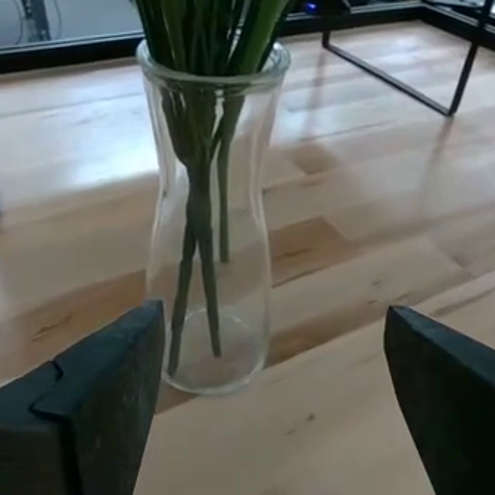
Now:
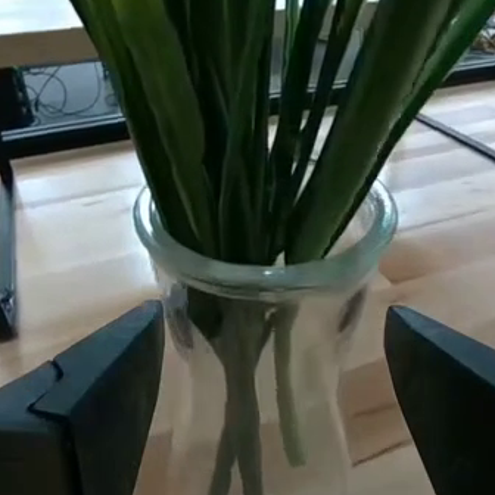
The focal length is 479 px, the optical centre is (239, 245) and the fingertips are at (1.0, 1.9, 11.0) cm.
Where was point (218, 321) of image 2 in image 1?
[189, 144]
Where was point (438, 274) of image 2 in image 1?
[339, 169]
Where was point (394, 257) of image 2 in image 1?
[307, 156]
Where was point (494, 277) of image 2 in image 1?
[381, 171]
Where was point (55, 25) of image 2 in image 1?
out of view
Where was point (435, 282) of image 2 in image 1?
[337, 174]
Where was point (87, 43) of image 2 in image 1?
out of view
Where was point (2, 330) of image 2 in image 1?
out of view
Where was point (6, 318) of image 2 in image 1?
out of view
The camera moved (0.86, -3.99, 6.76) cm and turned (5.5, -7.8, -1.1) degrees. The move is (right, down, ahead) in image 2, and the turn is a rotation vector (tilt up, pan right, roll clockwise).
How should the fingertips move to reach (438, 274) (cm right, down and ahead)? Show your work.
In image 1: (339, 169)
Lens distortion: small
With the camera's turn undone = (339, 169) rotated by (-5.5, 7.8, 1.1) degrees = (409, 216)
Disparity in y = 216 - 274 = -58 px
Pixels from centre = 216 - 245 = -29 px
Depth = (focal length × move down - pixels from centre × move ahead) / disparity = (479 × (-3.99) - (-29) × 6.76) / (-58) = (-1911.21 - (-196.04)) / (-58) = -1715.17 / (-58) = 29.6 cm
Right of the camera = (x - centre x) × depth / focal length = (438 - 239) × 29.6 / 479 = 12.3 cm
Down from the camera = (y - centre y) × depth / focal length = (274 - 245) × 29.6 / 479 = 1.8 cm
From the fingertips = (right, down, depth) - fingertips = (12.3, 1.8, 29.6) - (1.0, 1.9, 11.0) = (11.3, -0.1, 18.6) cm
Between the fingers? no
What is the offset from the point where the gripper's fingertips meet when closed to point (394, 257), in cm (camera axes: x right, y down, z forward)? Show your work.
In image 1: (307, 156)
Lens distortion: small
With the camera's turn undone = (307, 156) rotated by (-5.5, 7.8, 1.1) degrees = (375, 203)
Disparity in y = 203 - 257 = -54 px
Pixels from centre = 203 - 245 = -42 px
Depth = (focal length × move down - pixels from centre × move ahead) / disparity = (479 × (-3.99) - (-42) × 6.76) / (-54) = (-1911.21 - (-283.92)) / (-54) = -1627.29 / (-54) = 30.1 cm
Right of the camera = (x - centre x) × depth / focal length = (394 - 239) × 30.1 / 479 = 9.7 cm
Down from the camera = (y - centre y) × depth / focal length = (257 - 245) × 30.1 / 479 = 0.8 cm
From the fingertips = (right, down, depth) - fingertips = (9.7, 0.8, 30.1) - (1.0, 1.9, 11.0) = (8.7, -1.1, 19.1) cm
Between the fingers? no
